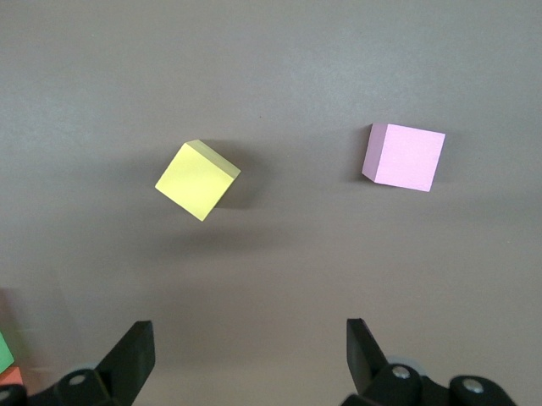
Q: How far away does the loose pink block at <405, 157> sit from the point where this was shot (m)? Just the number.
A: 0.329
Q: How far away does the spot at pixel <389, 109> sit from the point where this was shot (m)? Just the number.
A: 0.377
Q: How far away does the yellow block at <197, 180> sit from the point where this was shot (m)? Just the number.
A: 0.344
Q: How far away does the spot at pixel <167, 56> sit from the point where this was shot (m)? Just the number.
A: 0.371
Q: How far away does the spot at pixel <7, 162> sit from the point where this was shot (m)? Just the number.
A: 0.408
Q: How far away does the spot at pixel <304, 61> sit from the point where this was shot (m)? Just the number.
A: 0.368
